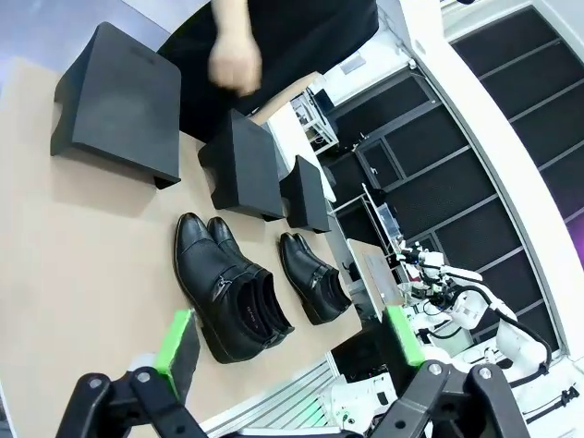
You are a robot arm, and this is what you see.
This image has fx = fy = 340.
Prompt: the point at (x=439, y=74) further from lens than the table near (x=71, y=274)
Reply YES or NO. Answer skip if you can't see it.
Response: YES

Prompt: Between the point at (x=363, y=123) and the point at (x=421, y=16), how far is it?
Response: 2.12 metres

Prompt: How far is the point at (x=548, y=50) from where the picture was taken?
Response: 3.69 metres

